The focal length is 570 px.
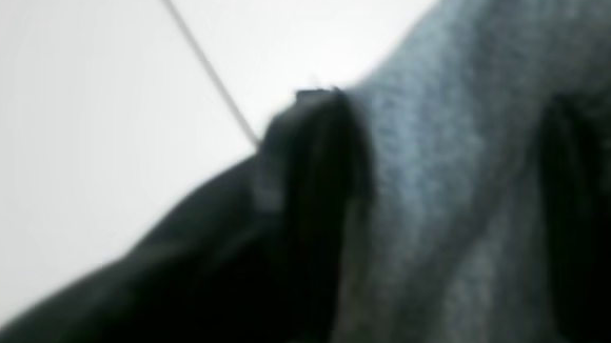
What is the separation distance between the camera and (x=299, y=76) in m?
0.13

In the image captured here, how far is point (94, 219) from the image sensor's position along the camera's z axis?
0.15 m

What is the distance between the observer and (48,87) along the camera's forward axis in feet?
0.49

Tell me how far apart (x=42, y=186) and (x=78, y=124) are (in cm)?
1.7

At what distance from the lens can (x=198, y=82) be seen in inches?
5.40

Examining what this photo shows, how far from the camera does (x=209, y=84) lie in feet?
0.45

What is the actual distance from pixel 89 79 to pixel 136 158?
0.02 m

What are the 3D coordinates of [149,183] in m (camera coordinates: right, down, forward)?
(-0.034, 0.003, 0.142)

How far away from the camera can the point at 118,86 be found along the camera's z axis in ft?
0.47

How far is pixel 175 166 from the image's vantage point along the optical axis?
0.460 feet

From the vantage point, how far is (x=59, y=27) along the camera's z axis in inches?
5.77

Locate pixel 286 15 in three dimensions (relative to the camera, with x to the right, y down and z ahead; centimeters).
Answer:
(-0.3, -3.4, 13.0)

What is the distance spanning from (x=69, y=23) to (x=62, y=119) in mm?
22

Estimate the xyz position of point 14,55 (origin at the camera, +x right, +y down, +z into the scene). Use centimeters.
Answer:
(-6.4, -2.6, 15.1)

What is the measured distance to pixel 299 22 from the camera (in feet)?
0.42
